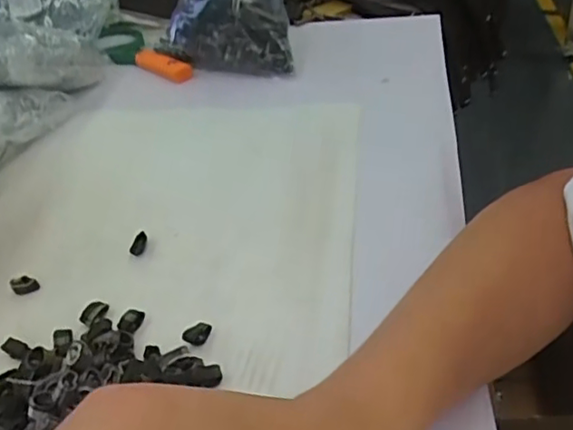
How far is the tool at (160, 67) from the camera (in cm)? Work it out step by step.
Opposite edges: (135, 55), (192, 77)
Actual size across the view ≈ 7.1 cm
Apparent size = √((192 - 135)² + (77 - 55)²) = 61 px
Focal length ≈ 590 px
Distance = focal length · actual size / apparent size = 590 · 7.1 / 61 = 68.7 cm
